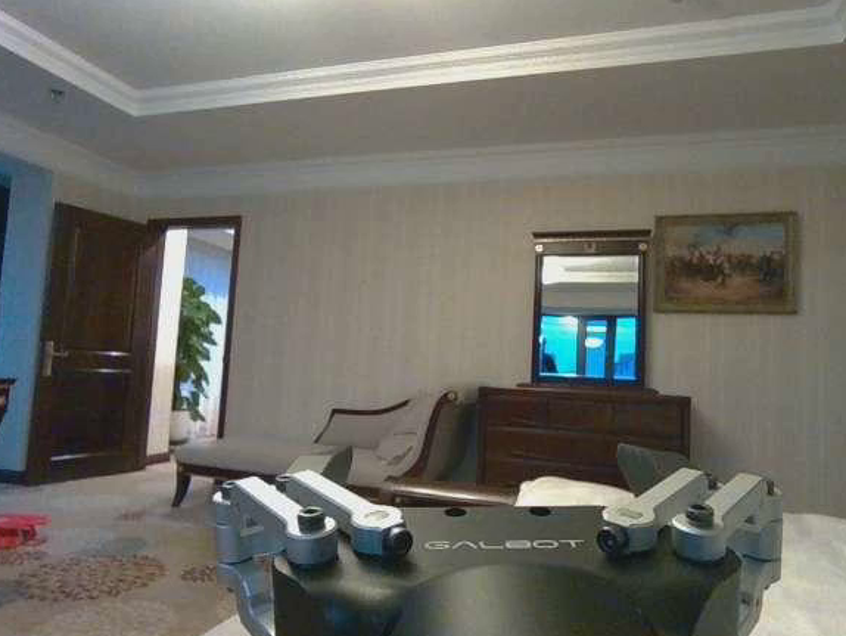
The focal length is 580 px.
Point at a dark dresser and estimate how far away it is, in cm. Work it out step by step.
Position in the image: (565, 433)
Edge pixels: (479, 435), (688, 437)
Apparent span = sqrt((688 - 479)^2 + (437 - 435)^2) = 209 px
True span: about 111.2 cm
Depth = focal length * true span / apparent span = 580 * 111.2 / 209 = 308.6 cm
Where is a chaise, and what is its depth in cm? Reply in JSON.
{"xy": [411, 440], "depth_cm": 329.9}
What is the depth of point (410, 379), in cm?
395.0
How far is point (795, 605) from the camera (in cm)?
86.6
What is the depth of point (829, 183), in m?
3.334
